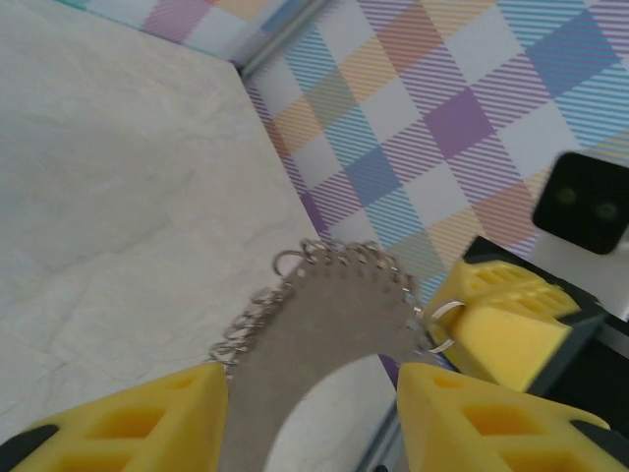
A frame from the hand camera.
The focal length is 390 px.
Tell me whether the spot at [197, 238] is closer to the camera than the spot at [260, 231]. Yes
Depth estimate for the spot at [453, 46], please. 63.5 cm
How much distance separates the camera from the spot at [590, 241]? 18.1 cm
